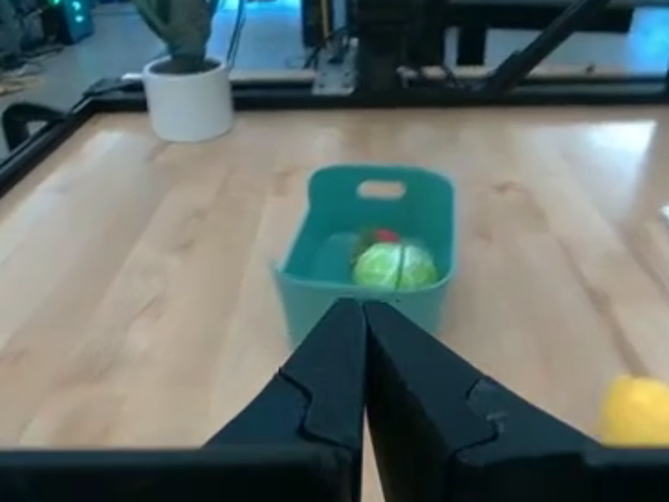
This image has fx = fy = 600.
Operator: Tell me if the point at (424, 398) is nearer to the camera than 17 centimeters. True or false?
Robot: true
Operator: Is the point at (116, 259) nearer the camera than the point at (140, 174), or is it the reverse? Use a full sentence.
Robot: Looking at the point at (116, 259) and the point at (140, 174), the camera sits closer to the point at (116, 259).
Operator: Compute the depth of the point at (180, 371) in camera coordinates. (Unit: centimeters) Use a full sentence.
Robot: The depth of the point at (180, 371) is 34.6 centimeters.
